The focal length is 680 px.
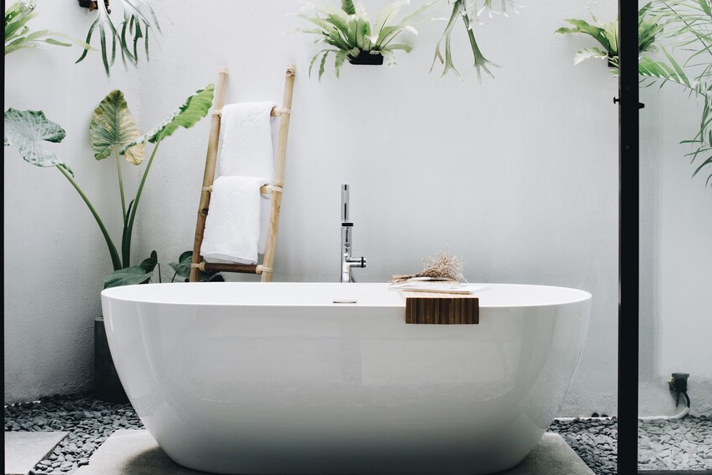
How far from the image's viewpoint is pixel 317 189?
3.13 metres

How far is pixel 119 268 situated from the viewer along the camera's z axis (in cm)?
308

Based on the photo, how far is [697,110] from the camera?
1.86 m

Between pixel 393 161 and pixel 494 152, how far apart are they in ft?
1.50

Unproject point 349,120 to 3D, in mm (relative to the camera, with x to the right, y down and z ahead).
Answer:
(-30, -534, 3104)

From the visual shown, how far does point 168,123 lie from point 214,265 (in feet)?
2.11

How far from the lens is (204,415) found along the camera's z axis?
2.04 m

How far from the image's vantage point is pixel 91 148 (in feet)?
10.4

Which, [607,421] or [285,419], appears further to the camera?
[607,421]

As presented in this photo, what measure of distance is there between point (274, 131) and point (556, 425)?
1.78 m

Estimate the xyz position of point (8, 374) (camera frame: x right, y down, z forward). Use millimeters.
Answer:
(-1494, 589, 2987)

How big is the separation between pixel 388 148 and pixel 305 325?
1.34 m

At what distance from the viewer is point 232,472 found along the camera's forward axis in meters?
2.13

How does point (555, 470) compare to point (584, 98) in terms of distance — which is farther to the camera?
point (584, 98)

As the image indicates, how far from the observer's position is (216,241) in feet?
9.81

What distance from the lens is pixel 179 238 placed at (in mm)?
3249

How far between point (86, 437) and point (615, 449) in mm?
1929

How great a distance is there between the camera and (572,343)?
207 centimetres

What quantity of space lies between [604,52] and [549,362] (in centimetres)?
152

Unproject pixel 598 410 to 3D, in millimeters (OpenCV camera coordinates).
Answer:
(1055, 750, 2926)

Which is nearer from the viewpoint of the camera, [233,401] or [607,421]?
[233,401]
